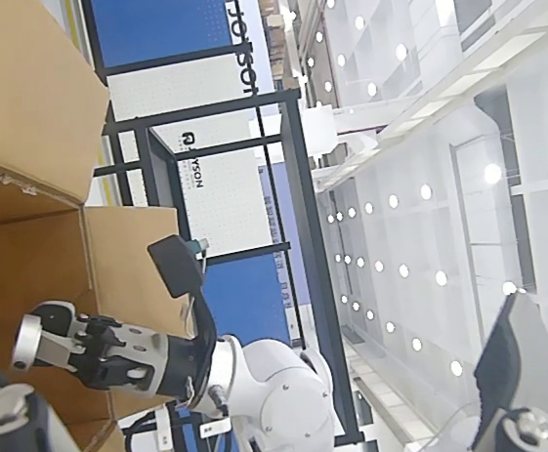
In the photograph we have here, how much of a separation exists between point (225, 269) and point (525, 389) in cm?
326.2

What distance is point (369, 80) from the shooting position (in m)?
6.62

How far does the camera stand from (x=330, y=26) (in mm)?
6671

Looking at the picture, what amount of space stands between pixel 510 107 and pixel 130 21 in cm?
395.3

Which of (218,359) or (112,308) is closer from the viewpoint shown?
(218,359)

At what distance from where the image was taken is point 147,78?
3.52 metres

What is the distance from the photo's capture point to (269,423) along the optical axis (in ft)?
1.40

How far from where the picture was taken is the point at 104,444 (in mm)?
410

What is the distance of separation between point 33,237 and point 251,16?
3572 mm

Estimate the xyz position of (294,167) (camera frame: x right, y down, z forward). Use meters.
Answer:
(0.047, -0.132, 1.089)

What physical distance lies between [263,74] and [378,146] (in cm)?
343.9

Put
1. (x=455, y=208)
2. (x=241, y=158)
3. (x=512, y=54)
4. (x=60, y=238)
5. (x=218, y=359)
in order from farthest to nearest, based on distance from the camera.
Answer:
(x=455, y=208)
(x=512, y=54)
(x=241, y=158)
(x=60, y=238)
(x=218, y=359)

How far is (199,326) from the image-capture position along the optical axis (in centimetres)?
42.1

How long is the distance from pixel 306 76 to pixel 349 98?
0.67 meters

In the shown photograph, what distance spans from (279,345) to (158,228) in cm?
20.4

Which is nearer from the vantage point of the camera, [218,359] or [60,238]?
[218,359]

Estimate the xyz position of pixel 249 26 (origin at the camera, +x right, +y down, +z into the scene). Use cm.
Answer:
(-18.3, -148.8, 365.2)

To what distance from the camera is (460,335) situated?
5968 millimetres

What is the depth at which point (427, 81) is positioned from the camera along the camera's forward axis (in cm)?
582.3

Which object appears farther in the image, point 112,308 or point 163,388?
point 112,308

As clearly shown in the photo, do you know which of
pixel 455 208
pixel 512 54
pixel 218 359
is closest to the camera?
pixel 218 359

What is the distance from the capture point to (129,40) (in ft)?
11.46

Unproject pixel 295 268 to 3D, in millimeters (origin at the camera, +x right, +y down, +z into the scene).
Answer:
(153, 310, 3357)
